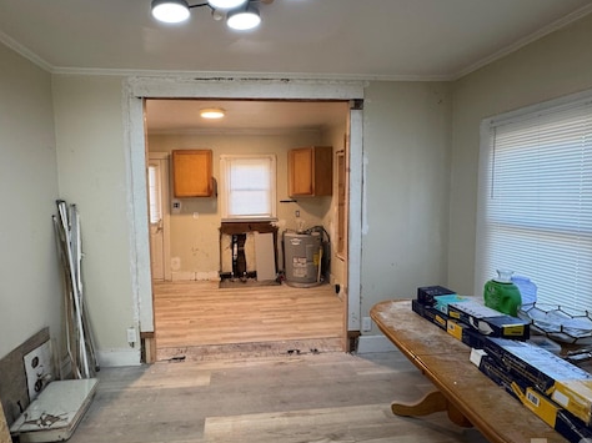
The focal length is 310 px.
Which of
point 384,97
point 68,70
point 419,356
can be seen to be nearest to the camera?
point 419,356

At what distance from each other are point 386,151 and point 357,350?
1.75 metres

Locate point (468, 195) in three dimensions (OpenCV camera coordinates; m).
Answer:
(1.35, -0.22, 2.66)

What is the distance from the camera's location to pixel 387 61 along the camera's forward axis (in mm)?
2309

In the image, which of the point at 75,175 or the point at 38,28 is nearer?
the point at 38,28

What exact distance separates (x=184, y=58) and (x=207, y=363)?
94.3 inches

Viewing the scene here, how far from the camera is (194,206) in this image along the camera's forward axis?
194 inches

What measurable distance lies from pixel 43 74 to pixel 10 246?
126 centimetres

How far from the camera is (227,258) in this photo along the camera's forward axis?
5.06m

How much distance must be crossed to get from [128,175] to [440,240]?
2.70m

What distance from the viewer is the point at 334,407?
2.13 meters

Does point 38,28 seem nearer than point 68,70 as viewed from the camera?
Yes

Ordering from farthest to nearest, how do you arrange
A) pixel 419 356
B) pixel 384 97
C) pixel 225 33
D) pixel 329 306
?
1. pixel 329 306
2. pixel 384 97
3. pixel 225 33
4. pixel 419 356

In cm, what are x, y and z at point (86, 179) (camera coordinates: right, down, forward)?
(-166, -34, 223)

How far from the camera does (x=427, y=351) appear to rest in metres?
1.41

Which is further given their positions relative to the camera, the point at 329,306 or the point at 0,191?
the point at 329,306

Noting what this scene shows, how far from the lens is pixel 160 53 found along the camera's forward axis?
6.32 feet

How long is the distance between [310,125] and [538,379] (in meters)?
4.16

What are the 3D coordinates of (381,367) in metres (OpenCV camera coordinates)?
(0.66, 1.18, 2.66)

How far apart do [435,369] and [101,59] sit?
263 centimetres

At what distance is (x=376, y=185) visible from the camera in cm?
274

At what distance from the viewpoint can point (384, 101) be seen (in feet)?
8.74

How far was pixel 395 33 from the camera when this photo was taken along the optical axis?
6.12ft
